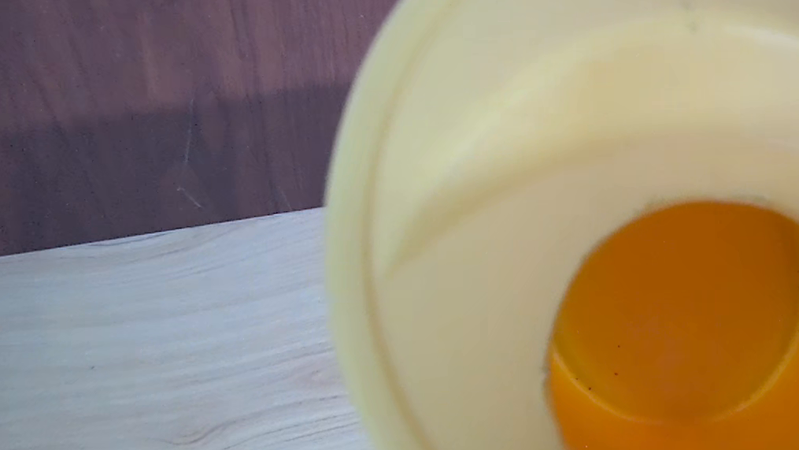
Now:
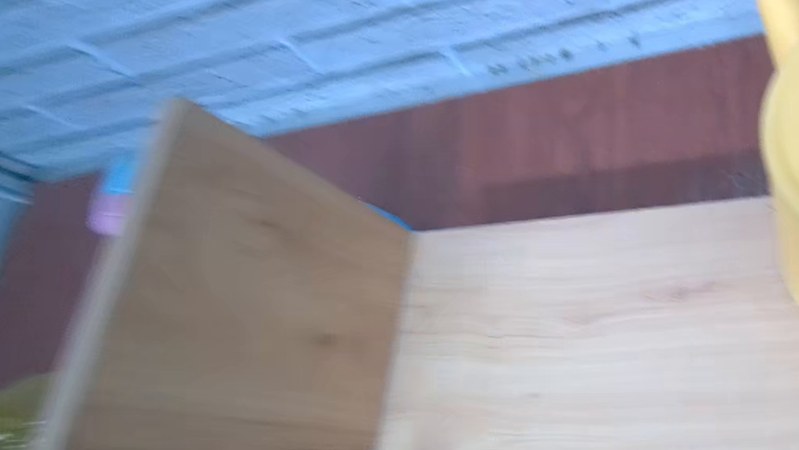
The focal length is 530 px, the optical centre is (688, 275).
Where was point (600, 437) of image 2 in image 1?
out of view
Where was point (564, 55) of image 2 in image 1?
out of view
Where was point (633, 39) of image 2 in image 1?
out of view
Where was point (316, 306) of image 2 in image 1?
out of view
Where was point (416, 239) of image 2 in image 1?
out of view
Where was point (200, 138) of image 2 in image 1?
out of view
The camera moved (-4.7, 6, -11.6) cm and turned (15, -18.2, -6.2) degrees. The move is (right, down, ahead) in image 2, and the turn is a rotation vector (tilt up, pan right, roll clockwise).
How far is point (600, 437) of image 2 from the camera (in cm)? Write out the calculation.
In image 1: out of view, so can't triangulate
Estimated depth ≈ 29.2 cm
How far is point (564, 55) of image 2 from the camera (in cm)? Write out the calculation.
In image 1: out of view, so can't triangulate
Estimated depth ≈ 50.3 cm
